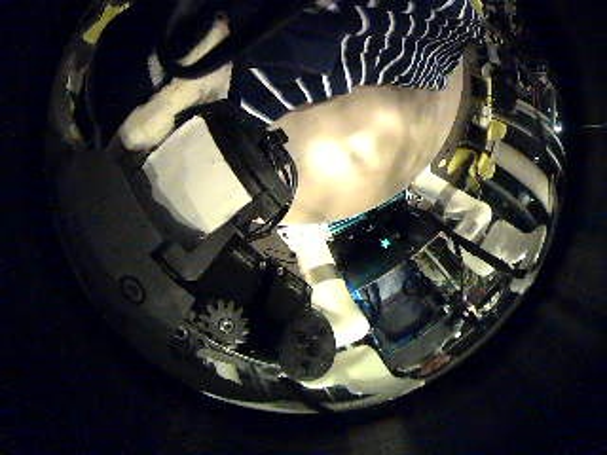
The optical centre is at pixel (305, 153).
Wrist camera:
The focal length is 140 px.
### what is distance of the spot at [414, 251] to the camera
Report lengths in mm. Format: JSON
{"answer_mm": 307}

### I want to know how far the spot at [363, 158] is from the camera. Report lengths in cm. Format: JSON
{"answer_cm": 27.0}

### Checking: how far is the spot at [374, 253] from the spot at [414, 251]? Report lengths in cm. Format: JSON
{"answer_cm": 13.5}

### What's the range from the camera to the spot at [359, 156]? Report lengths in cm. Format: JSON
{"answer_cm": 26.5}

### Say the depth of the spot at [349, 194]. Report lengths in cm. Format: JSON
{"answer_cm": 29.8}

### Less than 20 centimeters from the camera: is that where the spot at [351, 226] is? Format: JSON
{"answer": false}

